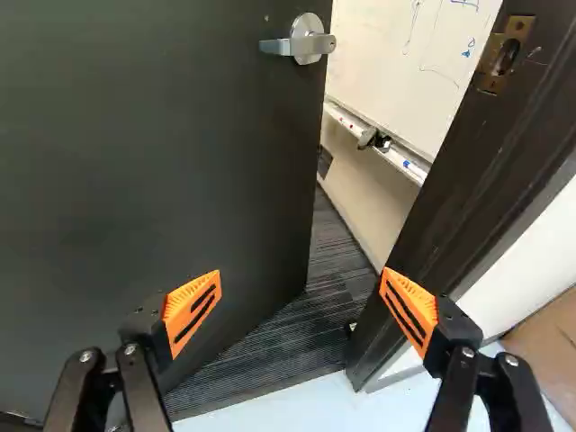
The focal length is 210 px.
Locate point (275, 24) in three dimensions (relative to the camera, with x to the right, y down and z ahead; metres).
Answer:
(-0.036, -0.370, 0.390)

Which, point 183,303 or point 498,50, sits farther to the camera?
point 498,50

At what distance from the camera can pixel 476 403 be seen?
77.9 centimetres

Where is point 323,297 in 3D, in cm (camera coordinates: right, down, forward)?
(14.3, 37.2, 109.3)

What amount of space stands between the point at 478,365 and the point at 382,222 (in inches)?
41.53

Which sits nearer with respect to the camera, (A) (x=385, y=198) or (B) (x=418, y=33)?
(B) (x=418, y=33)

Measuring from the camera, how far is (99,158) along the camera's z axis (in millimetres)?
320

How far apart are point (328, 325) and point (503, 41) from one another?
102.0 centimetres

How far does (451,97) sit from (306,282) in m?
0.953

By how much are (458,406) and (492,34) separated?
349 mm

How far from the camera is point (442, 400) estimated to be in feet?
0.272

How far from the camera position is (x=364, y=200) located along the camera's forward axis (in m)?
1.209

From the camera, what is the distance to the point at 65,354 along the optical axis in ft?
1.428

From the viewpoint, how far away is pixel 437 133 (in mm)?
665

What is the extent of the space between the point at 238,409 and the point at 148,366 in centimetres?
87.6

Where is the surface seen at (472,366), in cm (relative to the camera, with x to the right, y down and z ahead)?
(8.1, 6.5, 9.5)

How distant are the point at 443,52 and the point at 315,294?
1.040 m

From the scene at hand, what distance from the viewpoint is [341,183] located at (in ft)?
4.634

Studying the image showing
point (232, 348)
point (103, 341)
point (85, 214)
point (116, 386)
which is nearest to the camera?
point (116, 386)

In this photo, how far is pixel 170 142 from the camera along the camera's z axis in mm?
377

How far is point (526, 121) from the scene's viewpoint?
0.209 meters

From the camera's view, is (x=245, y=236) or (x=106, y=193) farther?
(x=245, y=236)

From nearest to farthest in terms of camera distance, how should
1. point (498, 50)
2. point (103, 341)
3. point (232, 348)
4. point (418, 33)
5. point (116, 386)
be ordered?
point (116, 386) < point (498, 50) < point (103, 341) < point (418, 33) < point (232, 348)
